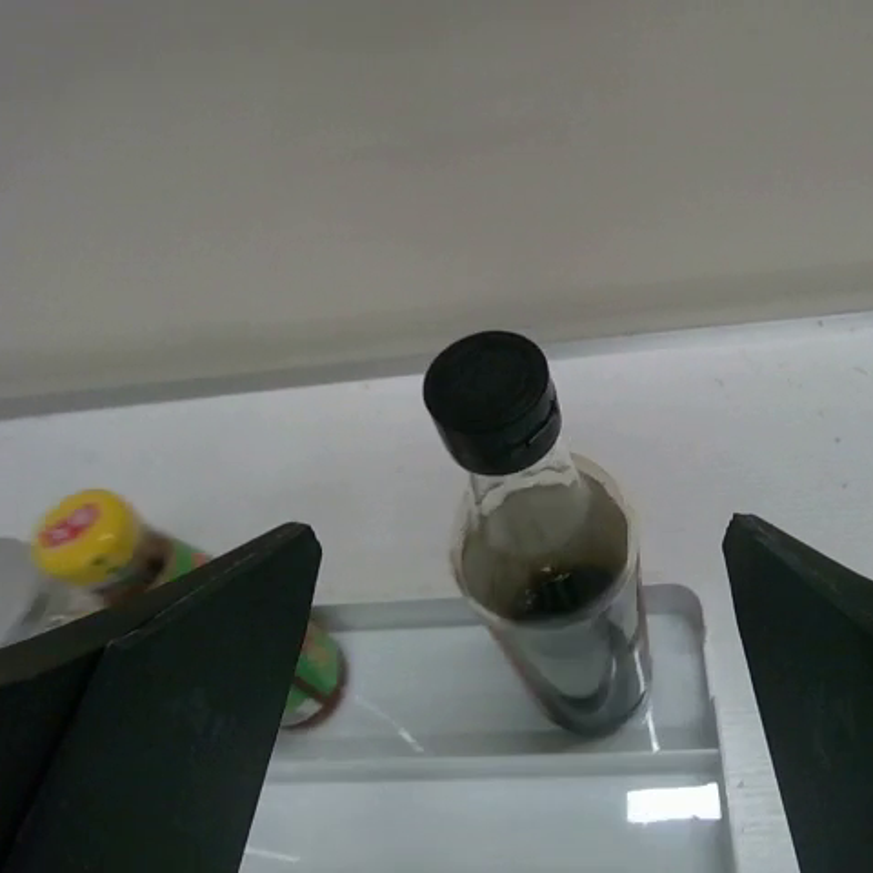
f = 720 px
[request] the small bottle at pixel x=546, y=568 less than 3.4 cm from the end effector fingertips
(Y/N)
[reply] N
